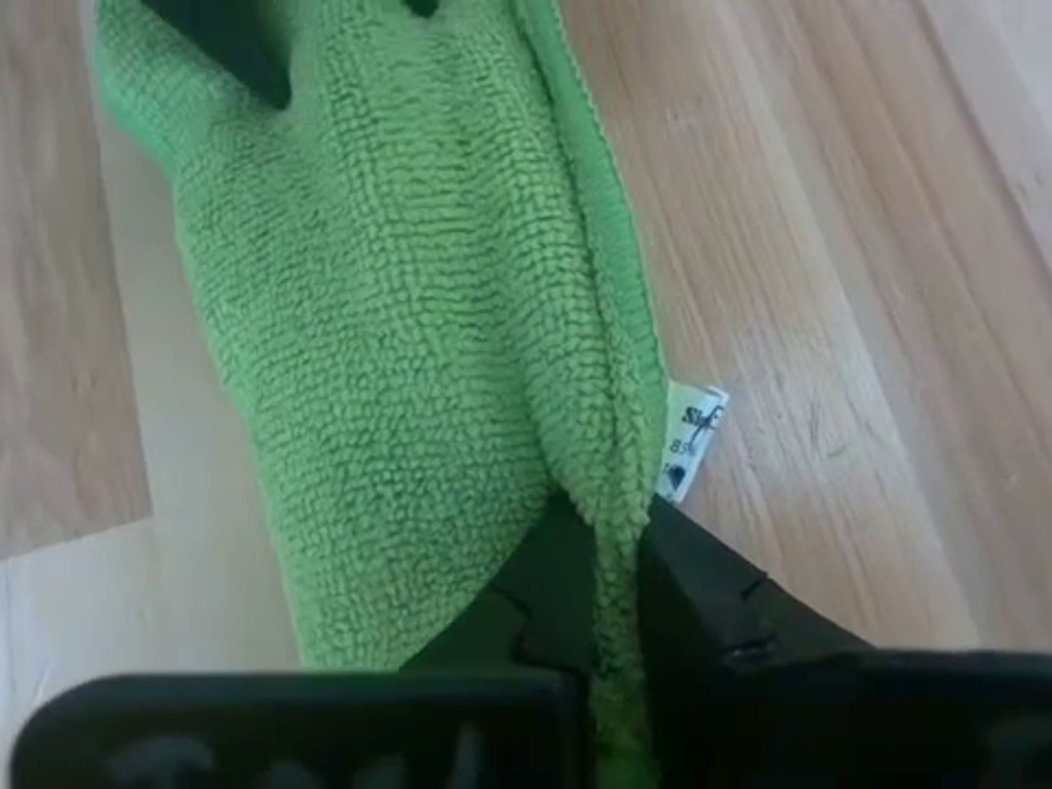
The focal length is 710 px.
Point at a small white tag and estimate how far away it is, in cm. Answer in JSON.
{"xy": [693, 439], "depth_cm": 12.1}
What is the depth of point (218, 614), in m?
0.125
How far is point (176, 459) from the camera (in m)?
0.131
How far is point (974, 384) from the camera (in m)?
0.118
